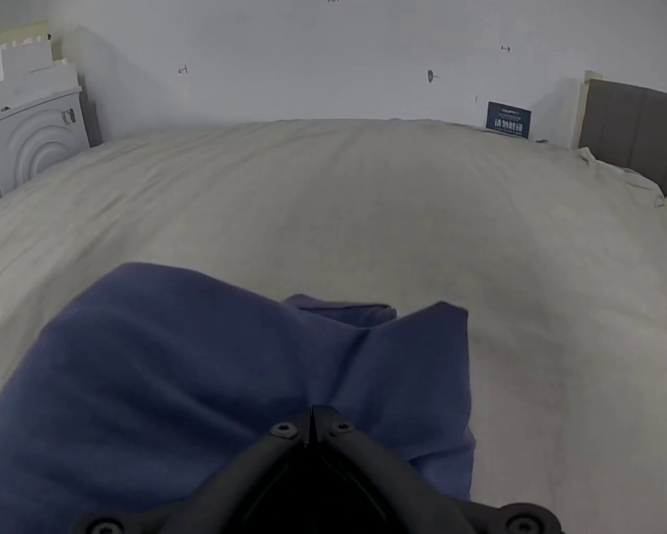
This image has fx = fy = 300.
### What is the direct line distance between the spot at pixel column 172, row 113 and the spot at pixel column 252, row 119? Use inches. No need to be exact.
roughly 16 inches

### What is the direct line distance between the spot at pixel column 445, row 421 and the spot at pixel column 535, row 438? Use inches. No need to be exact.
roughly 2 inches

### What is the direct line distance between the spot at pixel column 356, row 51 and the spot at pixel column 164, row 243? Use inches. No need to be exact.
roughly 39 inches

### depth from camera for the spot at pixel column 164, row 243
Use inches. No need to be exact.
roughly 10 inches

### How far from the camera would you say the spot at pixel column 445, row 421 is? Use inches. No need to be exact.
roughly 4 inches

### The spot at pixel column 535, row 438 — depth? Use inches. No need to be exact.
roughly 4 inches

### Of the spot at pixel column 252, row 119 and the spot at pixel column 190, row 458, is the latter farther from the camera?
no

